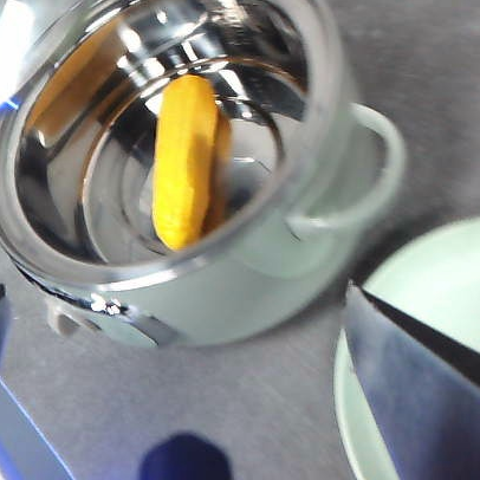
**Question:** Suppose the picture is shown in a mirror. Does the plate at (452, 304) then appear on the left?
**Answer:** Yes

**Question:** Compared with the spot now at the image centre, does the plate at (452, 304) slip out of the picture earlier or later when the camera turns right?
**Answer:** Later

